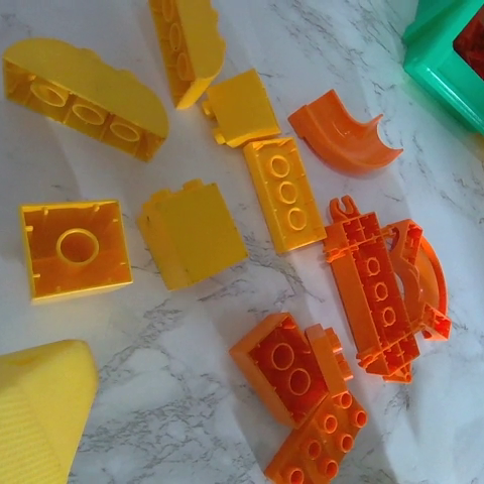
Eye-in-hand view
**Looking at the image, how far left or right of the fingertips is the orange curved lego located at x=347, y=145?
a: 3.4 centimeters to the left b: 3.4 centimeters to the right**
b

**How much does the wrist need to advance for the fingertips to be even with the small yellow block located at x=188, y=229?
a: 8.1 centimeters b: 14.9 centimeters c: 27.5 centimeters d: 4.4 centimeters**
a

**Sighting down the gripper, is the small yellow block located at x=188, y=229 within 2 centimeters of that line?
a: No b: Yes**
a

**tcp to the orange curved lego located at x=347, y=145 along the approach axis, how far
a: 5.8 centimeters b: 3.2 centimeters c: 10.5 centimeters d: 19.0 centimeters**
d

